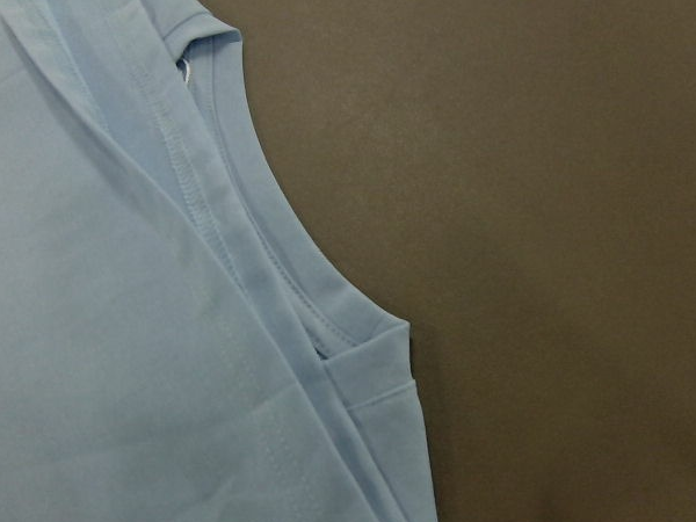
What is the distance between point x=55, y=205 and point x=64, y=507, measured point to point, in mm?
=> ~122 mm
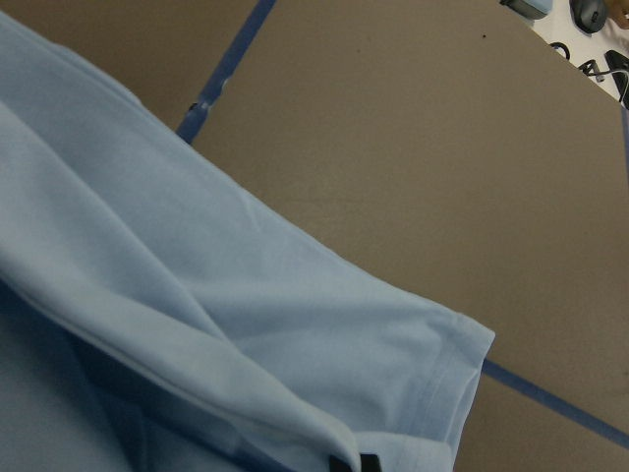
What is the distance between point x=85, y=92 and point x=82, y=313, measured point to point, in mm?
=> ~114 mm
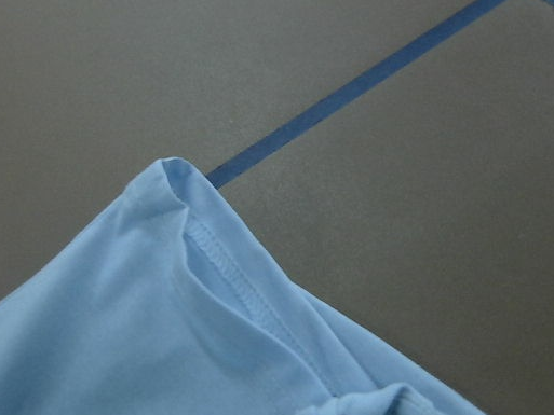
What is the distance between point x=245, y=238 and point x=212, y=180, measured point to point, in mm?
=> ~37 mm
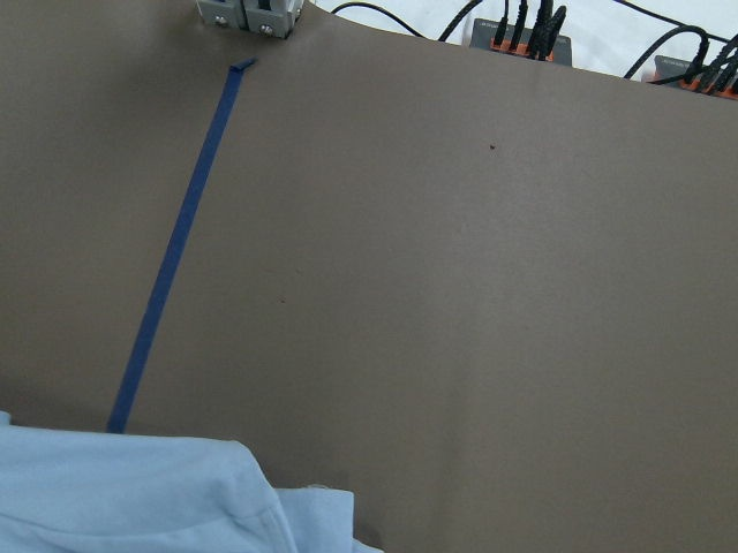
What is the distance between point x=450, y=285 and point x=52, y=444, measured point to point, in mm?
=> ~247 mm
